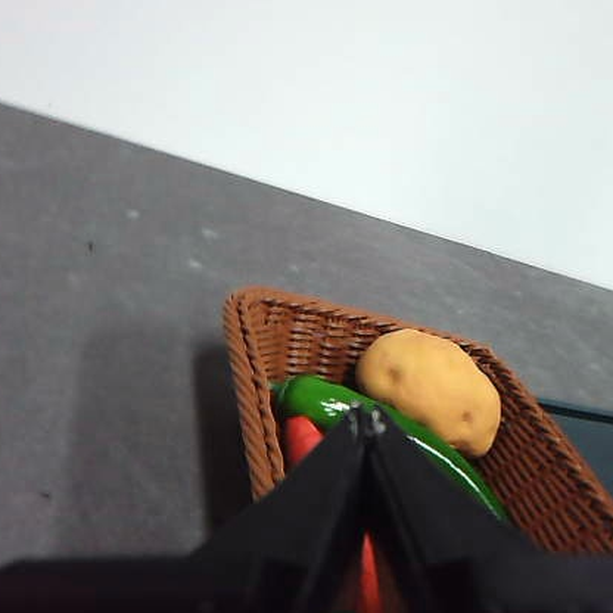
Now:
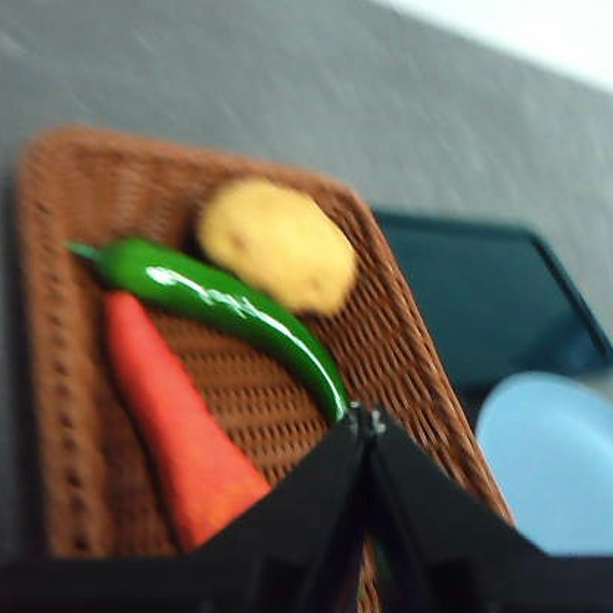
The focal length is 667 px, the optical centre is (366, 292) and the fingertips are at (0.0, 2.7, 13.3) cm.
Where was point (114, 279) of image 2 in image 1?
[292, 407]
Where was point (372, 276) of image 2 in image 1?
[519, 420]
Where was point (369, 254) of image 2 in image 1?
[513, 401]
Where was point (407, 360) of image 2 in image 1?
[570, 490]
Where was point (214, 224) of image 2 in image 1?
[373, 362]
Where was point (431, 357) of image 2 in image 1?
[594, 485]
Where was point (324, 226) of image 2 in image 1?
[471, 363]
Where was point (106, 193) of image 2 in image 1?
[285, 343]
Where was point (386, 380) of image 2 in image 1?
[551, 513]
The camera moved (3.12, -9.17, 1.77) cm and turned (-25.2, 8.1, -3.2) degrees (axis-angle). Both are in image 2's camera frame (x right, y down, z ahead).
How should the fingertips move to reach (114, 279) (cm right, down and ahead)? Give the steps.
Same point in image 1: (292, 407)
Lens distortion: small
Without the rotation = (292, 407) rotated by (25.2, -8.1, 3.2) degrees = (192, 99)
Parallax in y = 99 - 279 = -180 px
Pixels from centre = 99 - 292 = -193 px
Depth = (focal length * move down - pixels from centre * move ahead) / parallax = (667 * (-9.17) - (-193) * 1.77) / (-180) = (-6116.39 - (-341.61)) / (-180) = -5774.78 / (-180) = 32.1 cm
Right of the camera = (x - centre x) * depth / focal length = (114 - 366) * 32.1 / 667 = -12.1 cm
Down from the camera = (y - centre y) * depth / focal length = (279 - 292) * 32.1 / 667 = -0.6 cm
Offset = (right, down, depth) - fingertips = (-12.1, -0.6, 32.1) - (0.0, 2.7, 13.3) = (-12.1, -3.3, 18.8) cm
Is that point where the fingertips would close? no
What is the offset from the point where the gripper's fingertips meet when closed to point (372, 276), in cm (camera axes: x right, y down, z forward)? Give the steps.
Same point in image 1: (519, 420)
Lens distortion: small
Without the rotation = (519, 420) rotated by (25.2, -8.1, 3.2) degrees = (423, 127)
Parallax in y = 127 - 276 = -149 px
Pixels from centre = 127 - 292 = -165 px
Depth = (focal length * move down - pixels from centre * move ahead) / parallax = (667 * (-9.17) - (-165) * 1.77) / (-149) = (-6116.39 - (-292.05)) / (-149) = -5824.34 / (-149) = 39.1 cm
Right of the camera = (x - centre x) * depth / focal length = (372 - 366) * 39.1 / 667 = 0.4 cm
Down from the camera = (y - centre y) * depth / focal length = (276 - 292) * 39.1 / 667 = -0.9 cm
Offset = (right, down, depth) - fingertips = (0.4, -0.9, 39.1) - (0.0, 2.7, 13.3) = (0.4, -3.6, 25.8) cm
Is that point where the fingertips would close? no
